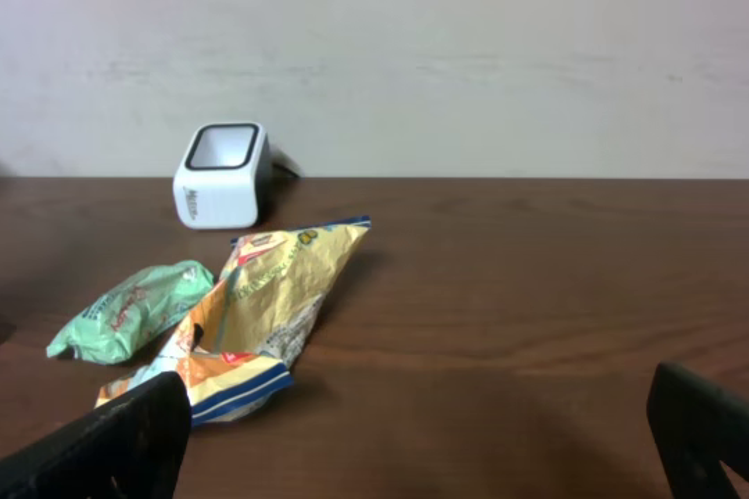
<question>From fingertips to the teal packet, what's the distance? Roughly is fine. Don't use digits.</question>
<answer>Three hundred eighteen millimetres.</answer>
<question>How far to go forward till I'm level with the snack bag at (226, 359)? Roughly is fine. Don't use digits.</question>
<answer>One hundred thirty-four millimetres.</answer>
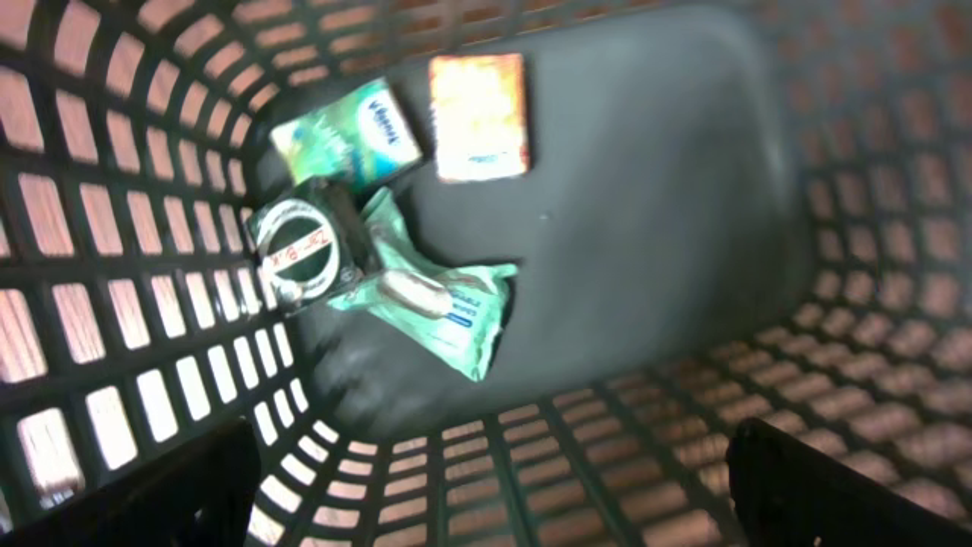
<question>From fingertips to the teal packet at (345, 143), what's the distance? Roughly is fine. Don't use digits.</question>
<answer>Two hundred forty millimetres.</answer>
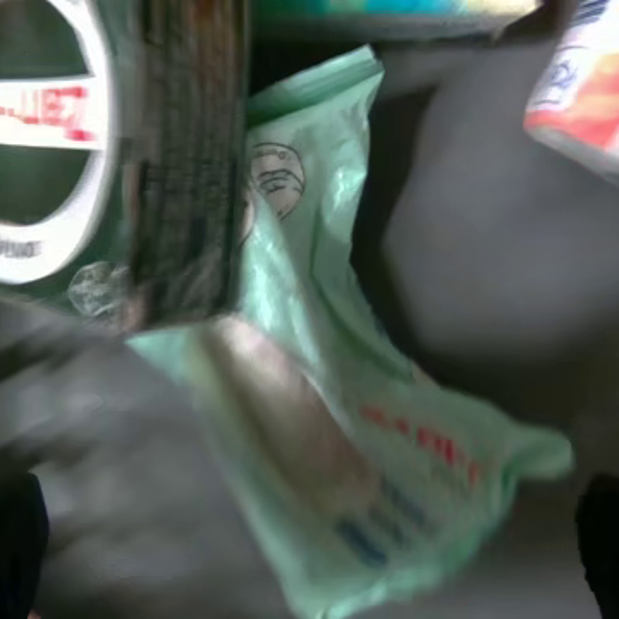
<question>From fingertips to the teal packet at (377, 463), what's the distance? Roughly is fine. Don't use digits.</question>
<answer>Eighteen millimetres.</answer>
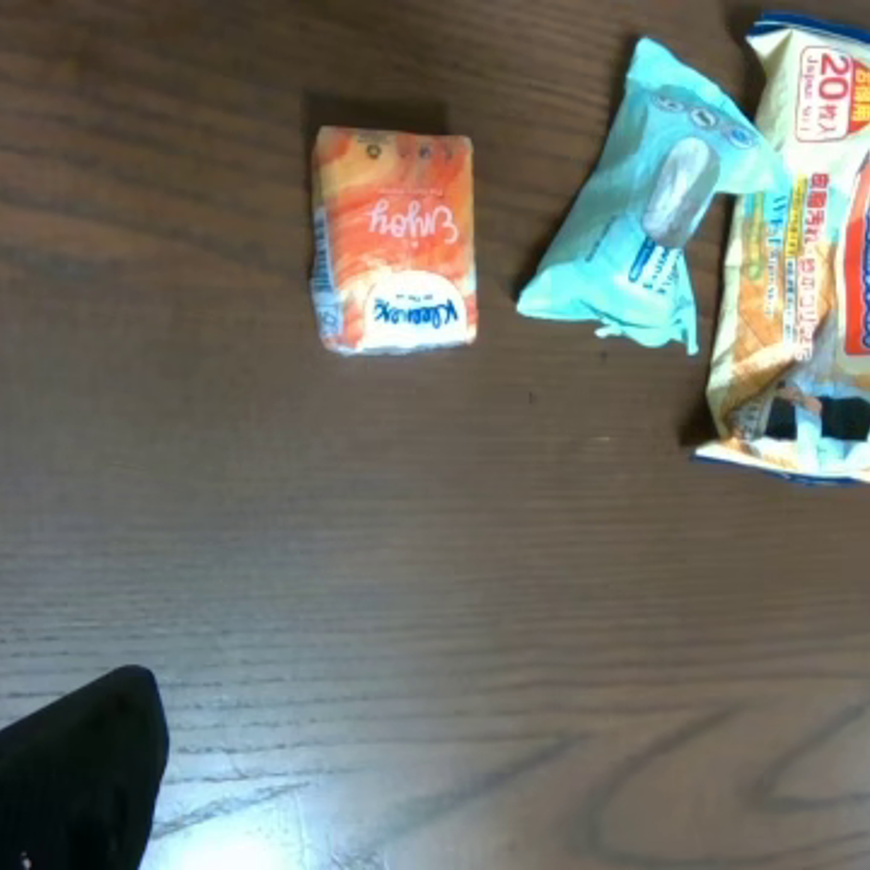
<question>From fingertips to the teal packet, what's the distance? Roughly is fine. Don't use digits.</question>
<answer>Two hundred fifty-four millimetres.</answer>
